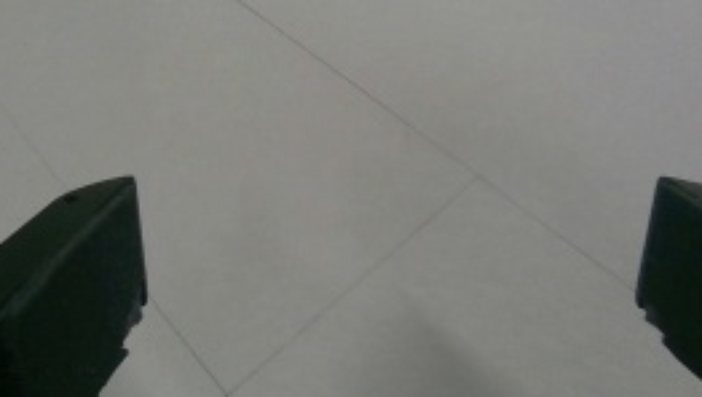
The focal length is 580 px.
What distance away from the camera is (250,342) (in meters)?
0.15

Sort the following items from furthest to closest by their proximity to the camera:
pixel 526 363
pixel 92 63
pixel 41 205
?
pixel 92 63 > pixel 41 205 > pixel 526 363

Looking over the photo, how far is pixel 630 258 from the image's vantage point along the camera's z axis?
159 millimetres

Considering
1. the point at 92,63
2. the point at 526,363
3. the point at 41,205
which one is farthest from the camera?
the point at 92,63

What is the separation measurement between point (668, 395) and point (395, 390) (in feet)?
0.21

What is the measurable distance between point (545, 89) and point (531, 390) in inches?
3.96

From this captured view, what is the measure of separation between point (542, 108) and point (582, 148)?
0.02m

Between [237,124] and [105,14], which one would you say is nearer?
[237,124]

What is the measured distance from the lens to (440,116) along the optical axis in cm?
18.9

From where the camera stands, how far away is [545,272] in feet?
0.52

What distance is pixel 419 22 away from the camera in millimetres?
215

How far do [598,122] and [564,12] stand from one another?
55 mm

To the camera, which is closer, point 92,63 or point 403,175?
point 403,175

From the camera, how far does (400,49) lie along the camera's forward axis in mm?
207

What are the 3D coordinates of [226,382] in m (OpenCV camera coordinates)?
(-0.030, 0.045, 0.142)

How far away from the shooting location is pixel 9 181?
0.580 ft

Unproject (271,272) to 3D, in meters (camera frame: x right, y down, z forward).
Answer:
(-0.022, 0.020, 0.159)

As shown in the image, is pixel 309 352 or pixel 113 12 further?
pixel 113 12

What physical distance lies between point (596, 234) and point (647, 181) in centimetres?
2.6

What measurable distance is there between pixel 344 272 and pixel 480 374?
1.69 inches

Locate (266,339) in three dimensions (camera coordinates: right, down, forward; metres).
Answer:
(-0.021, 0.036, 0.149)

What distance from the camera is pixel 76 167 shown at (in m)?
0.18

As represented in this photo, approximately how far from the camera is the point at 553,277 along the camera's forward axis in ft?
0.51
